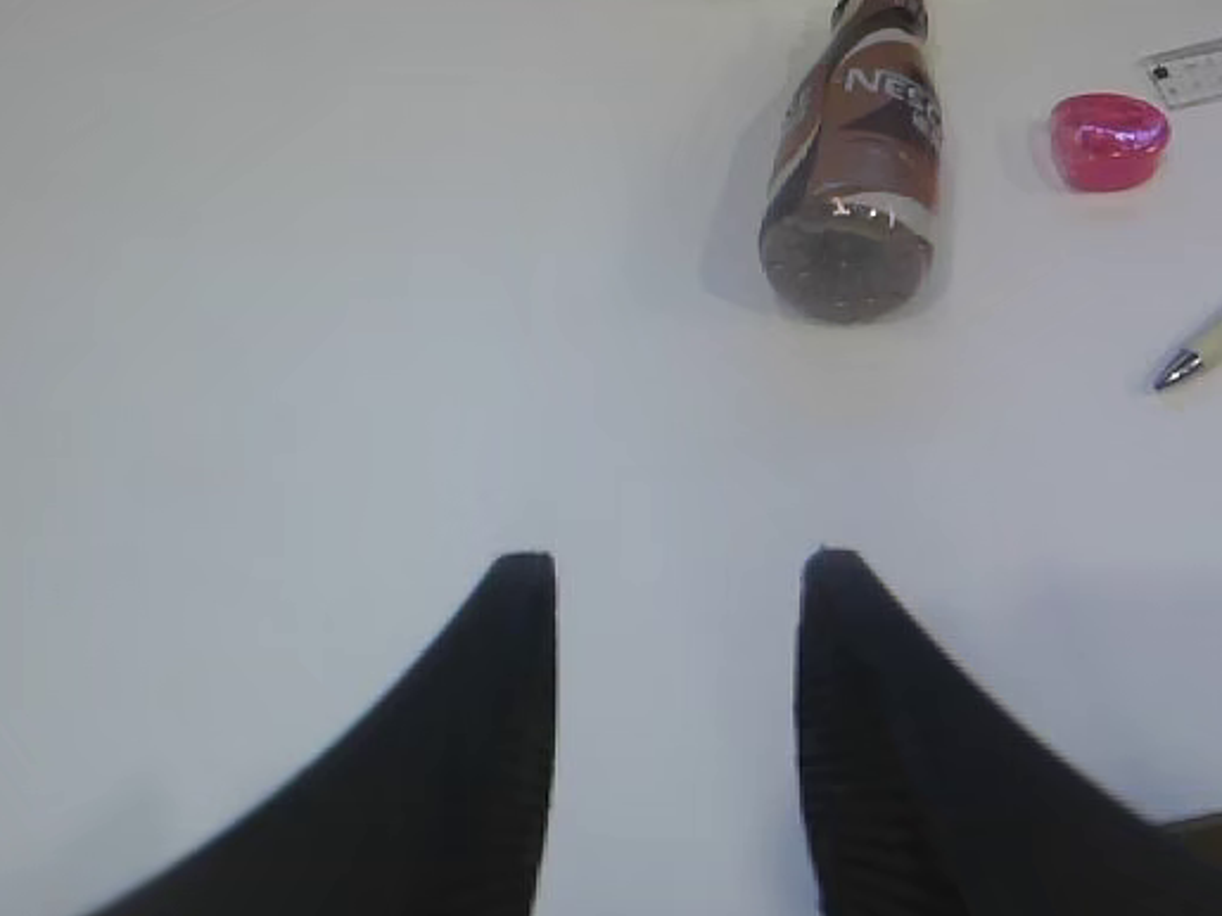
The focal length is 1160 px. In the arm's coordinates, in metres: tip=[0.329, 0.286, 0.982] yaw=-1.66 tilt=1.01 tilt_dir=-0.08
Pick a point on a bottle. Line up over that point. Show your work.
Bottle: pixel (855, 157)
Where the gripper would land: below the picture
Error right in the picture ≈ 0.059 m
Error up in the picture ≈ 0.227 m
Picture right, in the arm's axes = (cos(yaw), sin(yaw)) = (cos(-1.66), sin(-1.66)) = (-0.089, -0.996)
Picture up, in the arm's axes = (-sin(yaw), cos(yaw)) = (0.996, -0.089)
Move = error right × picture right + error up × picture up = 0.059 × (-0.089, -0.996) + 0.227 × (0.996, -0.089) = (0.221, -0.079) m
Target = tip + move = (0.329, 0.286) + (0.221, -0.079) = (0.550, 0.207) m
Distance to move = √(0.221² + (-0.079)²) = 0.235 m
Lined up before moving (within 0.02 m)? 0.235 ≥ 0.02, so no
